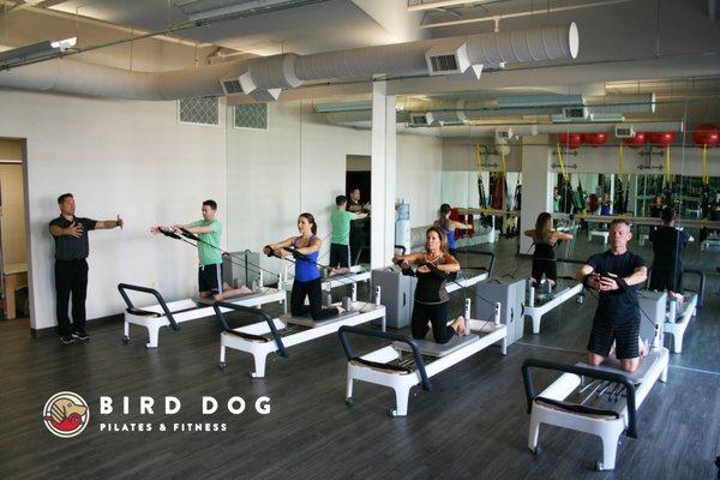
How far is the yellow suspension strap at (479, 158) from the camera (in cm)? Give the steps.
Opposite edges: (477, 144), (480, 173)
True size ≈ 29.6 cm
Size in the image = √((480 - 477)² + (173 - 144)²) = 29 px
Focal length ≈ 640 px
Distance from the camera = focal length × true size / size in the image = 640 × 29.6 / 29 = 653.2 cm
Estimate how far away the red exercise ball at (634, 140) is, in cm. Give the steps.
Opposite edges: (624, 145), (645, 134)
True size ≈ 20.3 cm
Size in the image = √((645 - 624)² + (145 - 134)²) = 24 px
Distance from the camera = focal length × true size / size in the image = 640 × 20.3 / 24 = 541.3 cm
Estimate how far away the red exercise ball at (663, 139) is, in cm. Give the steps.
Opposite edges: (648, 137), (675, 137)
True size ≈ 23.2 cm
Size in the image = 675 - 648 = 27 px
Distance from the camera = focal length × true size / size in the image = 640 × 23.2 / 27 = 549.9 cm
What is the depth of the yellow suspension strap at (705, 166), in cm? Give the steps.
Opposite edges: (704, 145), (704, 183)
True size ≈ 30.4 cm
Size in the image = 183 - 145 = 38 px
Distance from the camera = focal length × true size / size in the image = 640 × 30.4 / 38 = 512.0 cm
